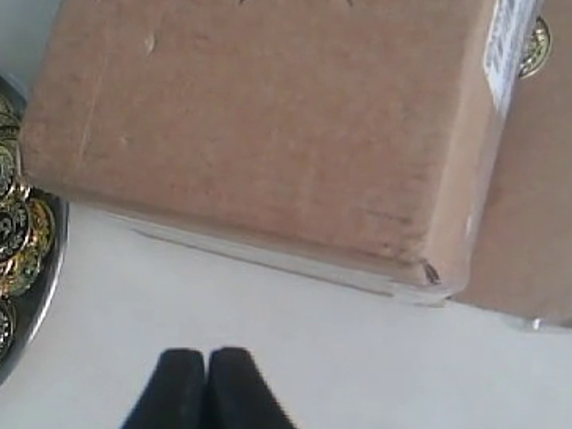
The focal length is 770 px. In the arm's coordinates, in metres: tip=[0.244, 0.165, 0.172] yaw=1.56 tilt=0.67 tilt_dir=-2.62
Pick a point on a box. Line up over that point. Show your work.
Box: pixel (275, 80)
Where the gripper would land: (382, 382)
Error right in the image: about -0.013 m
Error up in the image: about 0.086 m
Image right, in the arm's axes = (cos(yaw), sin(yaw)) = (cos(1.56), sin(1.56)) = (0.011, 1.000)
Image up, in the arm's axes = (-sin(yaw), cos(yaw)) = (-1.000, 0.011)
Move = error right * image right + error up * image up = -0.013 * (0.011, 1.000) + 0.086 * (-1.000, 0.011) = (-0.086, -0.012) m
Target = tip + move = (0.244, 0.165) + (-0.086, -0.012) = (0.158, 0.153) m
Length of the move = sqrt((-0.086)^2 + (-0.012)^2) = 0.087 m
Already lined up (within 0.02 m)? 0.087 >= 0.02, so no
